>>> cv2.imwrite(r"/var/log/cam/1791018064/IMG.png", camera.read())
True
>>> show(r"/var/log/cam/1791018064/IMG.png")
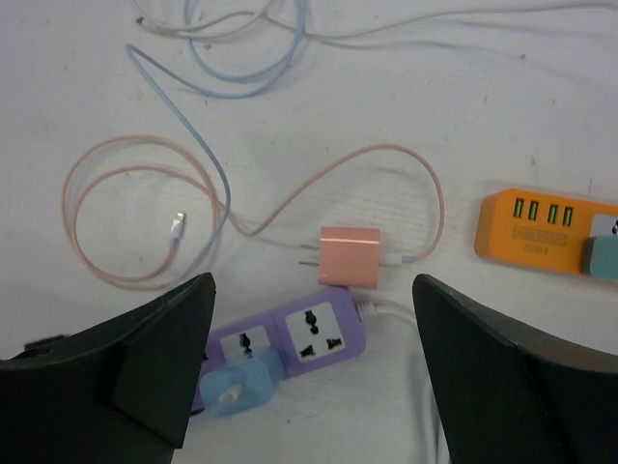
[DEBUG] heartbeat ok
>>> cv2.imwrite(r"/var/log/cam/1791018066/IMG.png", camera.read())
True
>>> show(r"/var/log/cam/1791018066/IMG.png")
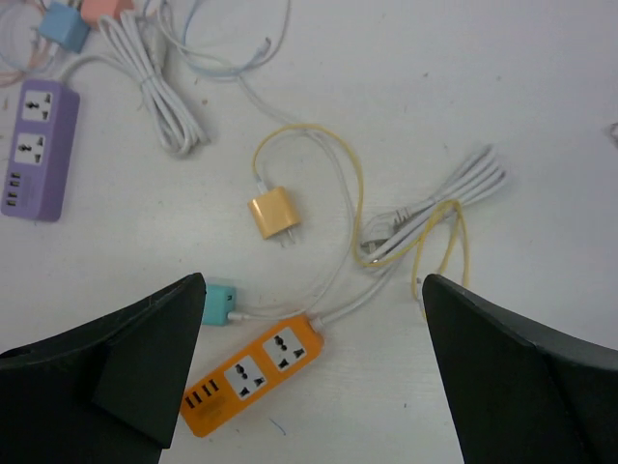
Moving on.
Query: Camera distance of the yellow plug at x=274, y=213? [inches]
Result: Approximately 15.1 inches
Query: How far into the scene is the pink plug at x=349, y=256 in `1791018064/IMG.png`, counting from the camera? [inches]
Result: Approximately 10.3 inches
